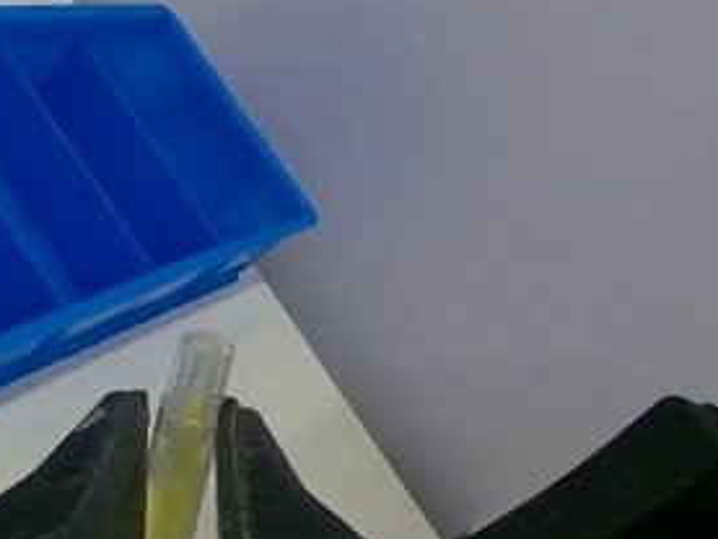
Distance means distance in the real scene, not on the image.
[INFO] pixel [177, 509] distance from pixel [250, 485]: 1.9 inches
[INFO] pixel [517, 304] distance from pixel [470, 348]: 2.0 inches
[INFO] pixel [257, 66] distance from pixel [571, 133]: 9.8 inches
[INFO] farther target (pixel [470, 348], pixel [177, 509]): pixel [470, 348]
